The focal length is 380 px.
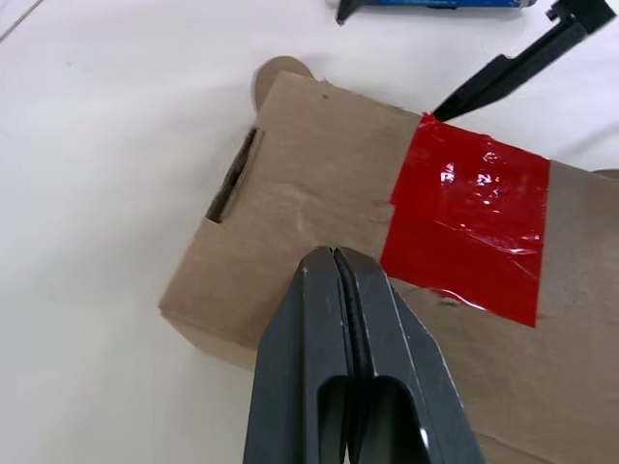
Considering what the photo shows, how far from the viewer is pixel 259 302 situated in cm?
9.7

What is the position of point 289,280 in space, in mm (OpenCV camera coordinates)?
(-5, 12, 100)

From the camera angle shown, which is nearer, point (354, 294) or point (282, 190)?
point (354, 294)

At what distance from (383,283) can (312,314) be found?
0.058ft

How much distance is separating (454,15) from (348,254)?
21.6 cm

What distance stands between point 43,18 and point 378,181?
23.8 centimetres

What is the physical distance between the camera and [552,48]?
0.466ft

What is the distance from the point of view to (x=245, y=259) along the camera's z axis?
0.333 ft

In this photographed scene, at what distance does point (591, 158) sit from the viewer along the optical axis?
0.189m

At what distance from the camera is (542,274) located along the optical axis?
0.106 m

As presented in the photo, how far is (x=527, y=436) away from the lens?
0.089m

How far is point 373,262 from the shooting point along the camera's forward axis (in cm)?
8.9

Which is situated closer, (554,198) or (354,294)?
(354,294)

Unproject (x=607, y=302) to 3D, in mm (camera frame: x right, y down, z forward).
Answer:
(83, 19, 104)

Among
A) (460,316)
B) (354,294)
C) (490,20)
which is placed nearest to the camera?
(354,294)

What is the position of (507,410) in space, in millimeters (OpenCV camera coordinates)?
(48, 43, 91)

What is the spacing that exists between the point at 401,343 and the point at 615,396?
0.237 ft

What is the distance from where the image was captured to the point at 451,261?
4.15 inches

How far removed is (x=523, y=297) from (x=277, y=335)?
74 mm

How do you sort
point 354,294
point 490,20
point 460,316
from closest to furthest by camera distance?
point 354,294
point 460,316
point 490,20

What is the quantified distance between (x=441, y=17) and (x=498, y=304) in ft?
0.672

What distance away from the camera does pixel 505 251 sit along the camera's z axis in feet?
0.353

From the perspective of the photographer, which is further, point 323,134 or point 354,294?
point 323,134
